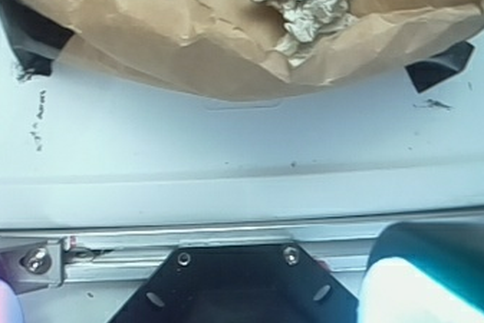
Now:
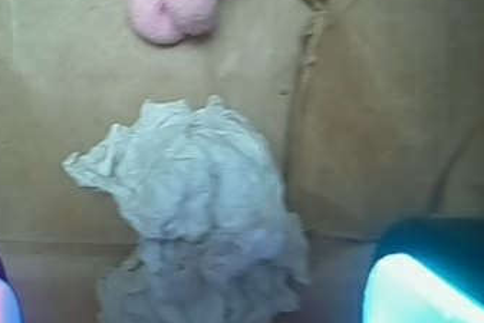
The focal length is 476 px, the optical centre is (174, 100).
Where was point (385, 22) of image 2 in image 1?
out of view
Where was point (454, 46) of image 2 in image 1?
out of view
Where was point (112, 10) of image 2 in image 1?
out of view
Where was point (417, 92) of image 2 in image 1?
out of view
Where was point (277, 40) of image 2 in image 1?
out of view
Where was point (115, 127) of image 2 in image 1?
out of view
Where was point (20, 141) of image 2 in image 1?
out of view
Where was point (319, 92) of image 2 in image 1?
out of view
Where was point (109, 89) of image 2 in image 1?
out of view
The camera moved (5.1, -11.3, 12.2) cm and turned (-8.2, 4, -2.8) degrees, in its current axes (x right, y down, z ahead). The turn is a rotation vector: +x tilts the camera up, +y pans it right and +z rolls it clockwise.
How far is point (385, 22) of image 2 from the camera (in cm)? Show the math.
Same point in image 1: out of view, so can't triangulate
Depth by eye ≈ 15.2 cm
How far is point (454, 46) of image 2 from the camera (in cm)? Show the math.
Same point in image 1: out of view, so can't triangulate
Depth by eye ≈ 15.2 cm
